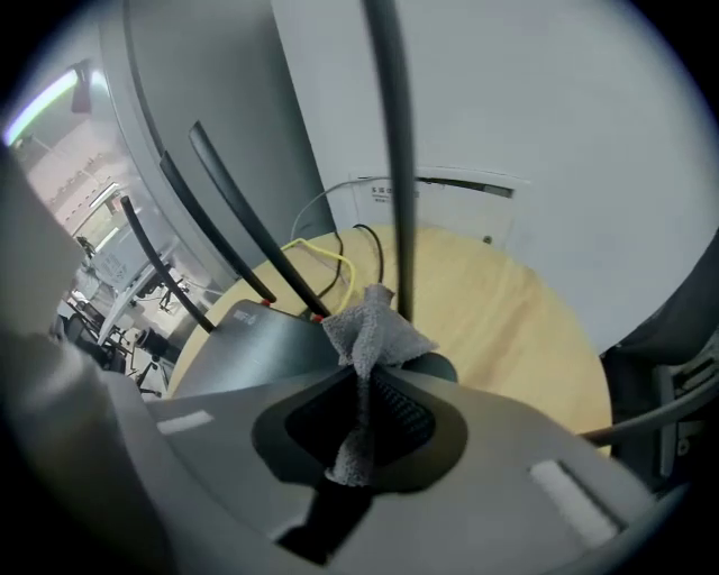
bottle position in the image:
not visible
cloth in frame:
yes
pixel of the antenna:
(391, 157)
